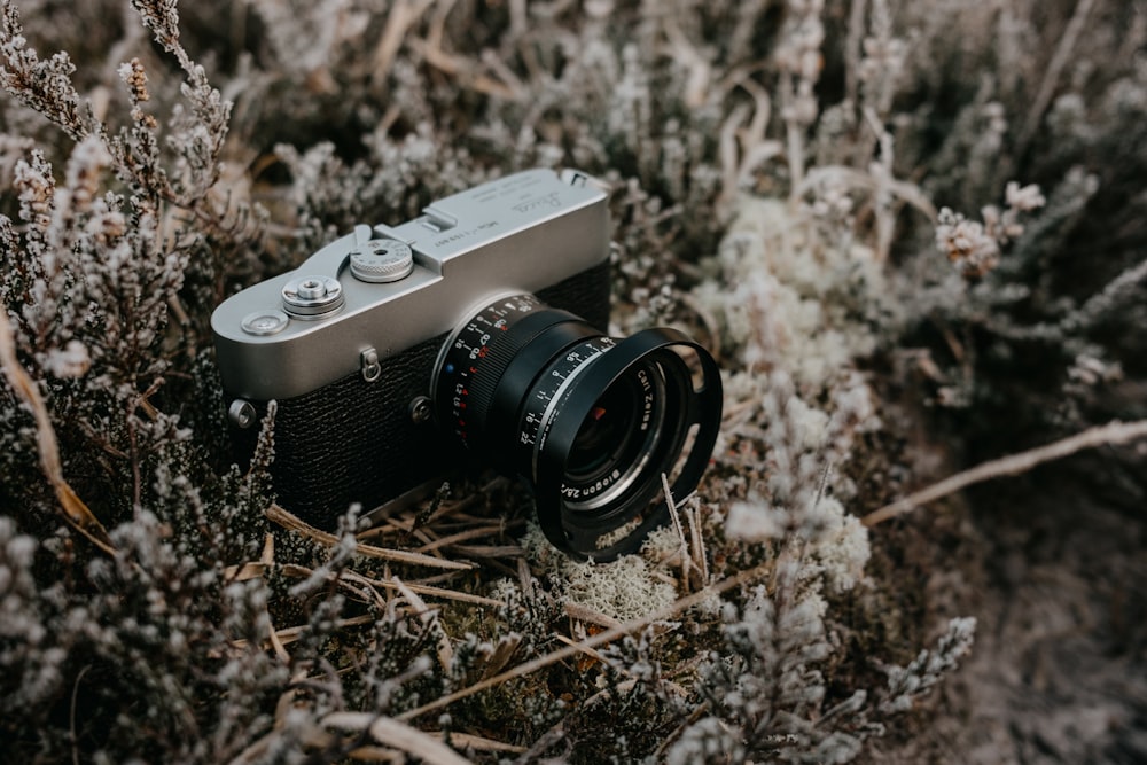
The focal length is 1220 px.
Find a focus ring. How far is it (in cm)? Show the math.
Position in the image: (505, 358)
Endpoints: (468, 444), (545, 309)
Apparent size = sqrt((545 - 468)^2 + (444 - 309)^2) = 155 px
Actual size: about 4.3 cm
Depth = focal length * actual size / apparent size = 1220 * 4.3 / 155 = 33.8 cm
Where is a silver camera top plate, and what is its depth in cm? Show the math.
Position in the image: (418, 299)
Endpoints: (221, 365), (607, 196)
Apparent size = sqrt((607 - 221)^2 + (365 - 196)^2) = 421 px
Actual size: about 11.7 cm
Depth = focal length * actual size / apparent size = 1220 * 11.7 / 421 = 33.9 cm
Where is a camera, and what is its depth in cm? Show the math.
Position in the image: (473, 368)
Endpoints: (215, 334), (720, 399)
Apparent size = sqrt((720 - 215)^2 + (399 - 334)^2) = 509 px
Actual size: about 14.3 cm
Depth = focal length * actual size / apparent size = 1220 * 14.3 / 509 = 34.3 cm
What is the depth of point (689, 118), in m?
0.502
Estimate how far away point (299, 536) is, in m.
0.332
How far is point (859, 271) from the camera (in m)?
0.445
